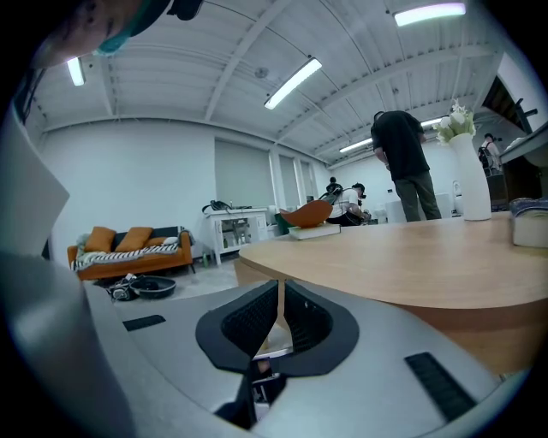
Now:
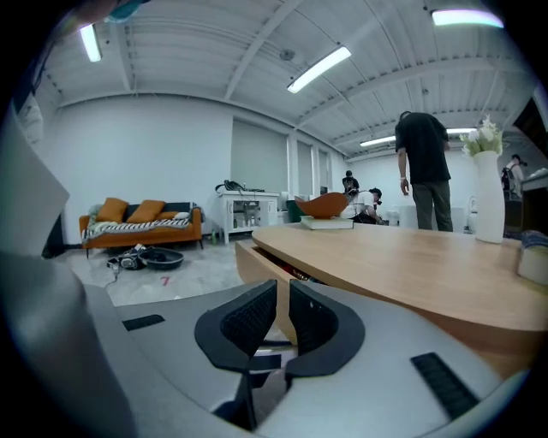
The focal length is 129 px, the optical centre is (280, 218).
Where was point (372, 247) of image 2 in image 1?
[362, 249]
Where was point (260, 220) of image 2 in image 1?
[251, 236]
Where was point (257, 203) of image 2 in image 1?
[245, 220]
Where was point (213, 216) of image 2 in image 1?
[202, 238]
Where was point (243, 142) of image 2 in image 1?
[226, 161]
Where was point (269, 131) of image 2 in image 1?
[250, 148]
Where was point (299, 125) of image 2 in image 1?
[279, 139]
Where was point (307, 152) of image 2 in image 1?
[290, 165]
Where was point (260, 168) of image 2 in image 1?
[245, 185]
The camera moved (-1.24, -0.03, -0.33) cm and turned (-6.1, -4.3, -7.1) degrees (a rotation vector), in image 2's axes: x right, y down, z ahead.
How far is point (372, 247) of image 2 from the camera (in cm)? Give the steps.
Same point in image 1: (362, 249)
Lens distortion: too large to triangulate
Depth by eye ≈ 22.1 cm
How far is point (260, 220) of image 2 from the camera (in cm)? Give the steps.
Same point in image 1: (251, 236)
Lens distortion: small
Without the rotation = (251, 236) rotated by (6.1, 4.3, 7.1) degrees = (260, 219)
Shift in y = 219 - 220 = -1 px, too small to triangulate
Depth by eye ≈ 224.4 cm
